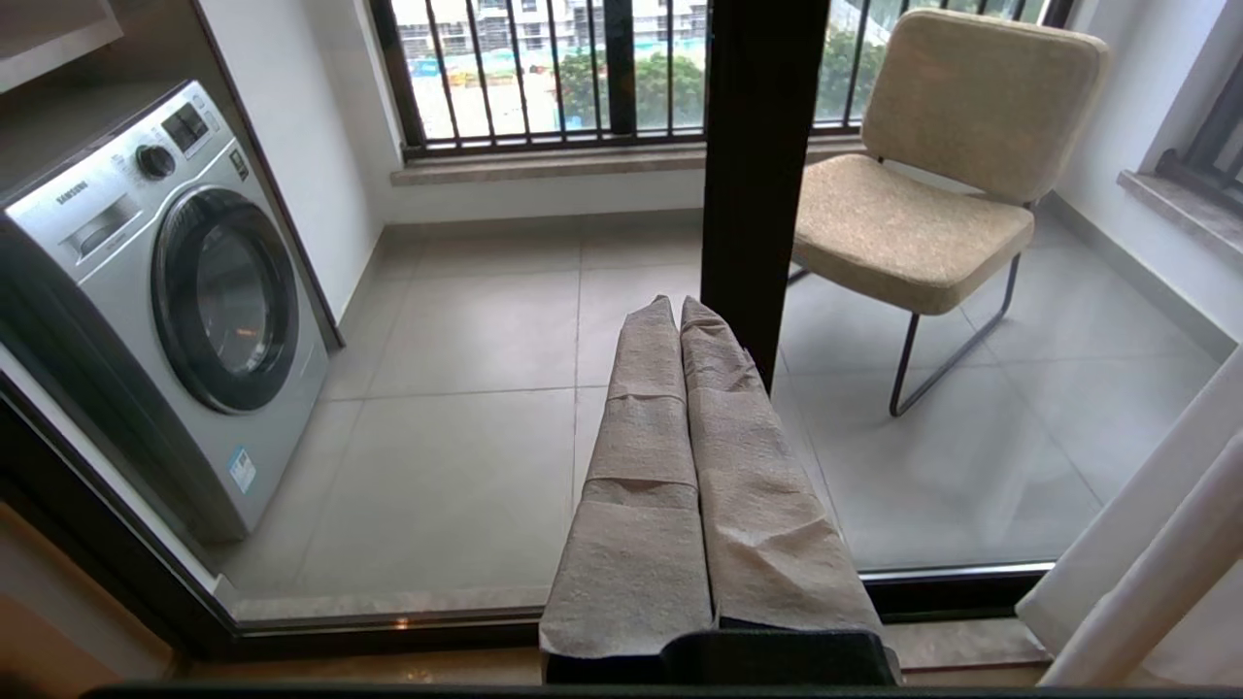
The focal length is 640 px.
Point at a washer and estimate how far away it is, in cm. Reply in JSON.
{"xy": [144, 210], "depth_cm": 108.4}
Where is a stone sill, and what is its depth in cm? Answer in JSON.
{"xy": [675, 156], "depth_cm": 204.2}
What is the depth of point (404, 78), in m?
2.005
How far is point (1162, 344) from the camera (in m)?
1.653
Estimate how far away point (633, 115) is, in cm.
209.1
